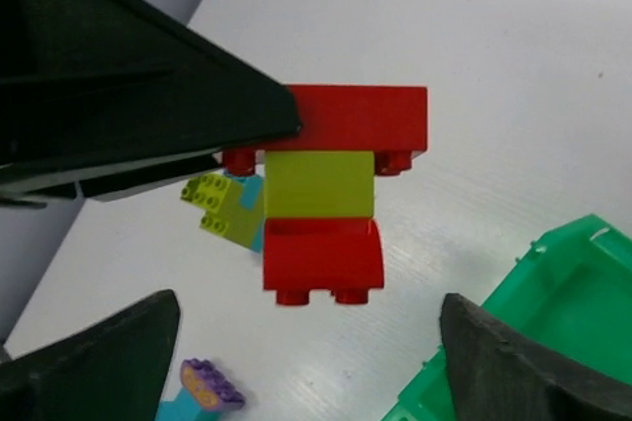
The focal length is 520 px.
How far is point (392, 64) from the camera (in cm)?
49.9
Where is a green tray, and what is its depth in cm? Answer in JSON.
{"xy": [589, 294], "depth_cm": 36.2}
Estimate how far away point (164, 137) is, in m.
0.136
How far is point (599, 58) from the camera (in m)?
0.408
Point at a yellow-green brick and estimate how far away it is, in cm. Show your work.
Location: (310, 184)
Edge pixels: (264, 184), (374, 184)
Size in the image = 374 - 264 = 110 px
Actual size ≈ 3.1 cm
Distance from the camera = focal length * actual size / size in the image = 520 * 3.1 / 110 = 14.7 cm
